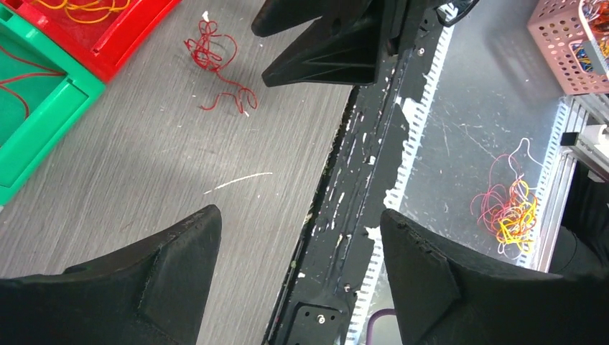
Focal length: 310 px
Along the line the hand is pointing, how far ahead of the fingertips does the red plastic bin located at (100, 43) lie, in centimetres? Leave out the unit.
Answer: 15.1
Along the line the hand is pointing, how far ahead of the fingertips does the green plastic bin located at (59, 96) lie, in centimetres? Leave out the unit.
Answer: 11.3
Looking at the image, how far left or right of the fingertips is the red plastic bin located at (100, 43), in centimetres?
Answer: left by 15.8
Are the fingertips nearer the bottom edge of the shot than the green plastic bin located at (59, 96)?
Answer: yes
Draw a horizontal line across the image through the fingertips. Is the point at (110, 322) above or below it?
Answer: below
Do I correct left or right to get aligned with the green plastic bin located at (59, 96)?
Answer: left
